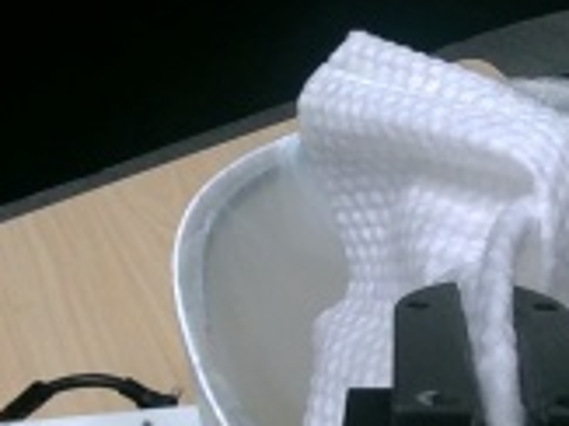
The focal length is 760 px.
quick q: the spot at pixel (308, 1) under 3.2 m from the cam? yep
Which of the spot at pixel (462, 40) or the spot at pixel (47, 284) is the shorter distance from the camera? the spot at pixel (47, 284)
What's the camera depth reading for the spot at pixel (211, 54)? ~1.46 m
